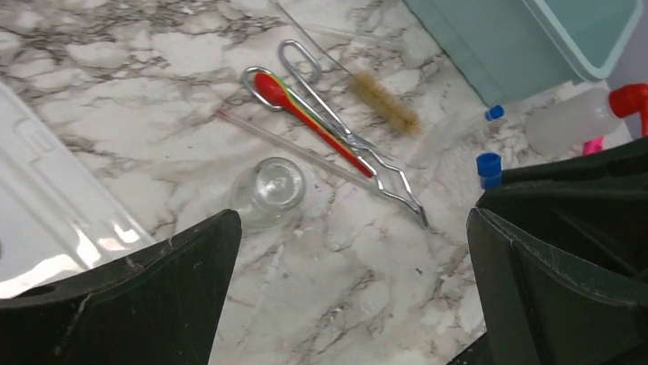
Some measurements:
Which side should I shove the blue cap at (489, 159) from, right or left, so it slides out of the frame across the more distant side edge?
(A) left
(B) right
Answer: (B) right
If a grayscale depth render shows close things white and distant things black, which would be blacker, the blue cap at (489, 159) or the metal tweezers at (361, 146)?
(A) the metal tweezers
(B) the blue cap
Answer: (A) the metal tweezers
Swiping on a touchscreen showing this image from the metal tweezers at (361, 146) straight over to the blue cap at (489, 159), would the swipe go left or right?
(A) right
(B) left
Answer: (A) right
